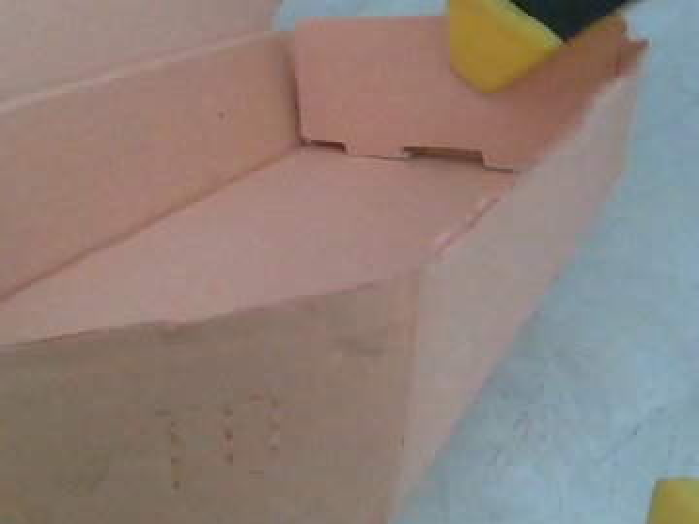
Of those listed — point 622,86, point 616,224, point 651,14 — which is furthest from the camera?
point 651,14

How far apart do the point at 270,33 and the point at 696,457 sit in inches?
7.14

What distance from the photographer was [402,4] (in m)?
0.32

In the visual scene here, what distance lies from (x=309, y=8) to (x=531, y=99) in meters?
0.14

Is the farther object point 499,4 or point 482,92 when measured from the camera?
point 482,92

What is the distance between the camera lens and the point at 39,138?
0.555 ft

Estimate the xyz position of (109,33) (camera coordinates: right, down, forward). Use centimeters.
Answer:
(-6.0, -5.7, 18.9)

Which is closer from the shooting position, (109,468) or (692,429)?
(109,468)

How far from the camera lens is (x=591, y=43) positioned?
0.19 metres

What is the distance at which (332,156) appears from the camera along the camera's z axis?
23.9 centimetres

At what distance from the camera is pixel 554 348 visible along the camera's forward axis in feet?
0.80

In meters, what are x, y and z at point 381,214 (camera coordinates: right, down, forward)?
(0.008, -0.013, 0.200)

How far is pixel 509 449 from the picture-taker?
22.6cm

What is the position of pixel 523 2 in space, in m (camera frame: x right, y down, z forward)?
(0.041, -0.061, 0.177)

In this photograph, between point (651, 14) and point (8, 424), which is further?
point (651, 14)

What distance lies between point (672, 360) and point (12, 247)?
0.642 ft

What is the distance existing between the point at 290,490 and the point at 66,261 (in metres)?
0.11

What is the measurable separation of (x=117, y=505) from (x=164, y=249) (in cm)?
11.1

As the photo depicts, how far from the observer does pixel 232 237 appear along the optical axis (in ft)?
0.62

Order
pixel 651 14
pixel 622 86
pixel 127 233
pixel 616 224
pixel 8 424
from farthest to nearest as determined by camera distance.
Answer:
1. pixel 651 14
2. pixel 616 224
3. pixel 127 233
4. pixel 622 86
5. pixel 8 424

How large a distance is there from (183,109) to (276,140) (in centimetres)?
3.9

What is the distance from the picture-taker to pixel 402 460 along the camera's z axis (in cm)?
9.2

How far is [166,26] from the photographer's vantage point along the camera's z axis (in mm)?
204
